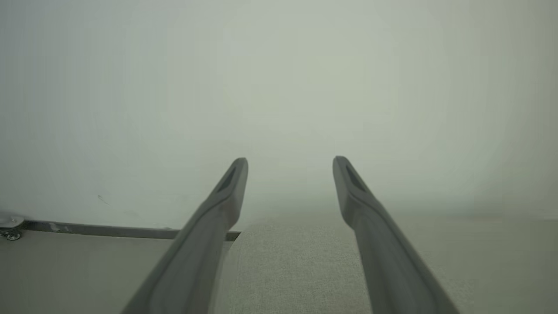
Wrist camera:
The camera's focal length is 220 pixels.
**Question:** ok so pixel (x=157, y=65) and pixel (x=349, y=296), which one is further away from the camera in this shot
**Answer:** Pixel (x=157, y=65) is further away.

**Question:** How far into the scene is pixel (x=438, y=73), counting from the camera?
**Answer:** 21.8 in, roughly.

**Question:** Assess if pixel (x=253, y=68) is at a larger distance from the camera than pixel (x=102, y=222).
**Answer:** no

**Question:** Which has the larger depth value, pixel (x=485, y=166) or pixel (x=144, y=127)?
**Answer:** pixel (x=485, y=166)

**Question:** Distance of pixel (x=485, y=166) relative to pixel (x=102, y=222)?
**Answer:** Straight line: 55.3 in.

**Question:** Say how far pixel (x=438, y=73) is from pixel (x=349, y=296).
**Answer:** Roughly 23.4 in.

